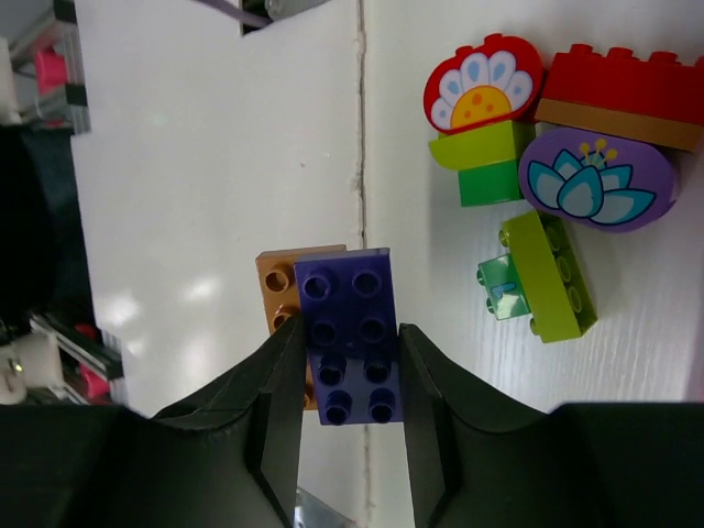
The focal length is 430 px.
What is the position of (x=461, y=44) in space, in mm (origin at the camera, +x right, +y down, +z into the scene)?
(58, -128, 245)

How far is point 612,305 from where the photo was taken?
0.216 m

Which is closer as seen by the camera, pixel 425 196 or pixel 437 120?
pixel 437 120

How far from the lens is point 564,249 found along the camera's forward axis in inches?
8.69

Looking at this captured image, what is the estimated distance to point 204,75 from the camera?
40.9cm

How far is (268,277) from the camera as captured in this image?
151 millimetres

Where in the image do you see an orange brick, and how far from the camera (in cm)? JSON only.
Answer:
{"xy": [281, 288], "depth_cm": 15.2}

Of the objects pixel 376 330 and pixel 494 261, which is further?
pixel 494 261

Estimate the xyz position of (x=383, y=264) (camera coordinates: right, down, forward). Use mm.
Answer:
(7, -2, 137)

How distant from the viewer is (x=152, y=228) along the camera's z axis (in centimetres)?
53.3

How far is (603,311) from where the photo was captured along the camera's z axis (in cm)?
21.9

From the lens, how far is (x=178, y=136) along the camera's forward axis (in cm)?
45.7

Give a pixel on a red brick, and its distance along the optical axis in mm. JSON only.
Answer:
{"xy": [627, 83], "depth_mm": 172}

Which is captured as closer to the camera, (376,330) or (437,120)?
(376,330)

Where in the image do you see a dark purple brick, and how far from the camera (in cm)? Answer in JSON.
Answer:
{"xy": [350, 330], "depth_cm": 14.4}

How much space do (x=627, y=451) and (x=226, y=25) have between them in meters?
0.435

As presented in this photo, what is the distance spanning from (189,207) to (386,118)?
270 mm

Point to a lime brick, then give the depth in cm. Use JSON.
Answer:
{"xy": [550, 275], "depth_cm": 20.4}

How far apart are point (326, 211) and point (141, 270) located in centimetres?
36.6

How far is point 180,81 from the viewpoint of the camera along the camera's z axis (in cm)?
43.7

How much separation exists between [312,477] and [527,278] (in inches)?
11.43
